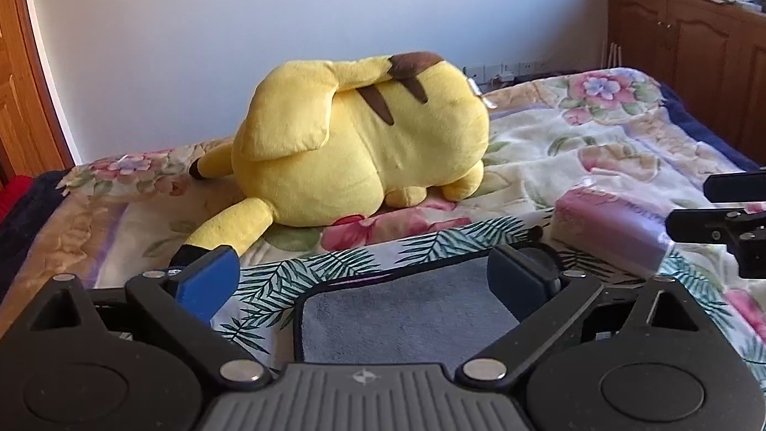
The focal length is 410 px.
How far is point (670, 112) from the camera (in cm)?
76.3
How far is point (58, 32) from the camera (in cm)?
128.9
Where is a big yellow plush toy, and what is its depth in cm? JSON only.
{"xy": [333, 139], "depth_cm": 54.8}
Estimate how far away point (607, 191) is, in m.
0.440
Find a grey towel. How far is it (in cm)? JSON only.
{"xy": [443, 314], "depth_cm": 38.6}
